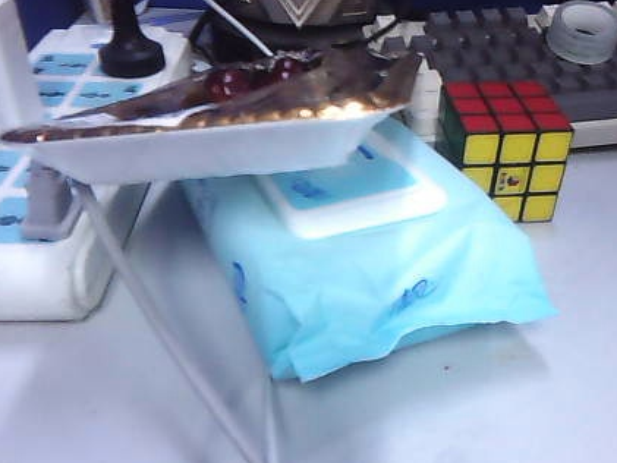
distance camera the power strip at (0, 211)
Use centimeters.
Approximately 31.4 cm
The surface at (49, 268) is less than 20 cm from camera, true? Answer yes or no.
No
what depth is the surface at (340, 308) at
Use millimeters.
Approximately 237 mm
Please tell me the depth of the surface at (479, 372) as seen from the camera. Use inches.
Approximately 10.4 in
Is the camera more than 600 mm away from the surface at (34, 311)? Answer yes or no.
No
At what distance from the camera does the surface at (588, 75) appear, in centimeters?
Approximately 40.0 cm
